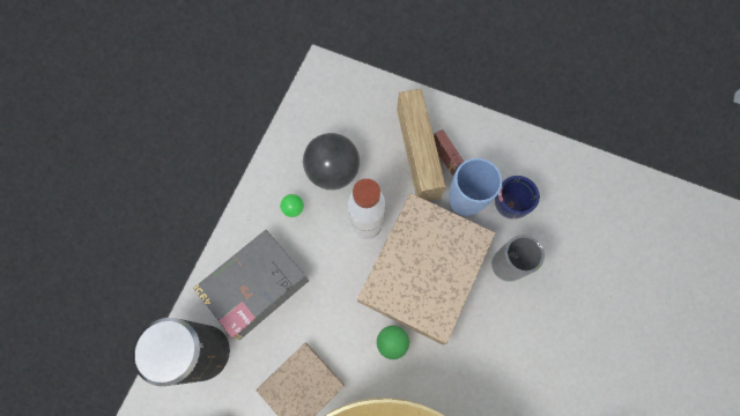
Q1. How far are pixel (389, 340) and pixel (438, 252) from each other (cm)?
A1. 12

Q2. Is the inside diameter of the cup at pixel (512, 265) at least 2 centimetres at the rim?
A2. Yes

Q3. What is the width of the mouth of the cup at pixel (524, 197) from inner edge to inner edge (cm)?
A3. 4

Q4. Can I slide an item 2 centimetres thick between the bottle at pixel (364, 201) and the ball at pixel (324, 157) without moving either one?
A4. Yes

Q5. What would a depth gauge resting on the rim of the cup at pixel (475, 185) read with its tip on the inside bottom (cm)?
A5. 8

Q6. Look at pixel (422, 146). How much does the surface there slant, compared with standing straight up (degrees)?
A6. 90

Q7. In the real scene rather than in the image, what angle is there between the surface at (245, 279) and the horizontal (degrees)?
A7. 0

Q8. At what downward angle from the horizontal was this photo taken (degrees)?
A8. 73

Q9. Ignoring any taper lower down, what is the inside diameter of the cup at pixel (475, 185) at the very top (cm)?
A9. 5

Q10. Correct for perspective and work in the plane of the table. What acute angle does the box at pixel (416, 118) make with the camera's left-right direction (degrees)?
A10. 79

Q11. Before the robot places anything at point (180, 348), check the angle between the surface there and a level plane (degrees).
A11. 0

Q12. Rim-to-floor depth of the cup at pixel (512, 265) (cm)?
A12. 7

